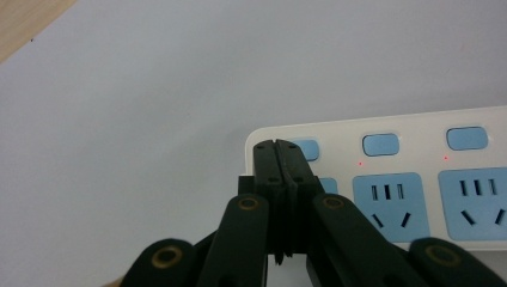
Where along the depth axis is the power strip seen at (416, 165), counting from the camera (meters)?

about 0.135 meters

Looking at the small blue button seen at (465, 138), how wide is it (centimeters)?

about 1.1 centimeters

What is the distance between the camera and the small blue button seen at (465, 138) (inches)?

about 5.3 inches

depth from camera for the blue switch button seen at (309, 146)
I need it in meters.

about 0.146 meters

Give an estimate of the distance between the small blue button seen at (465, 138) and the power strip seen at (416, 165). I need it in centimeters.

about 2.9 centimeters

